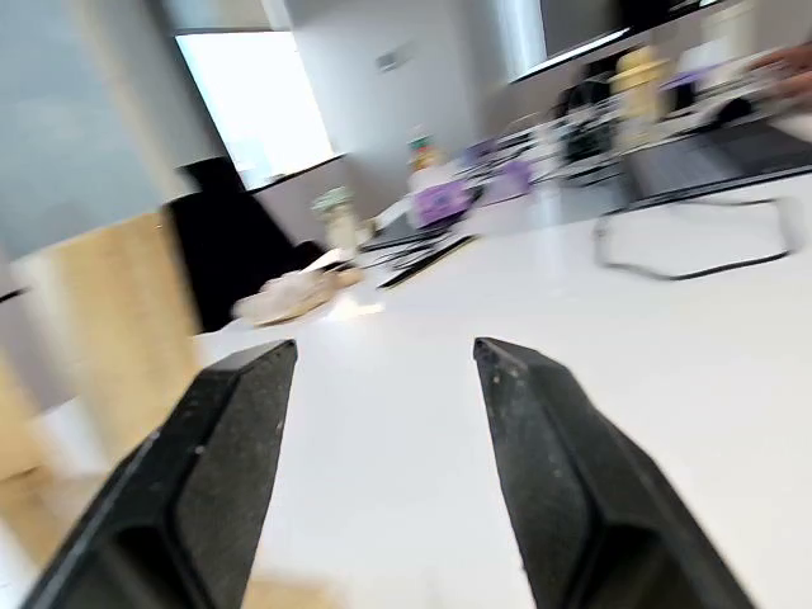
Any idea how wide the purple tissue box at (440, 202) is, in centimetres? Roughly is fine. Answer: About 7 centimetres across.
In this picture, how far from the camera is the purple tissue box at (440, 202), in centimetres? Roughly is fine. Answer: About 84 centimetres from the camera.
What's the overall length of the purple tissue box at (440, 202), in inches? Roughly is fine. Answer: 5 inches.
